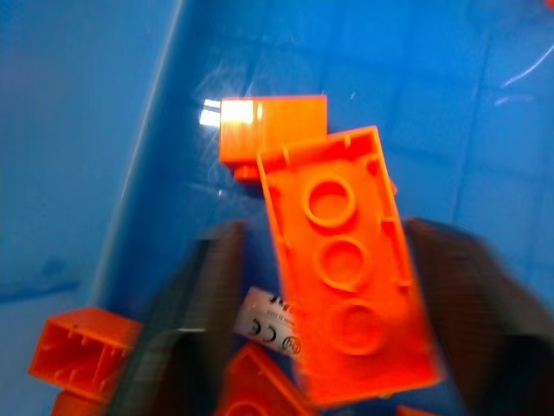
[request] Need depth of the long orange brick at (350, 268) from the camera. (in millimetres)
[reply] 90
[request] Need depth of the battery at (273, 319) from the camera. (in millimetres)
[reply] 108
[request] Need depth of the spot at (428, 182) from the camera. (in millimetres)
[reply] 122
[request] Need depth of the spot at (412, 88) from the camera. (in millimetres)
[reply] 128
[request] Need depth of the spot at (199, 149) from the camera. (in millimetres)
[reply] 121
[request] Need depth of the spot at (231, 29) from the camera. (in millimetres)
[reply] 131
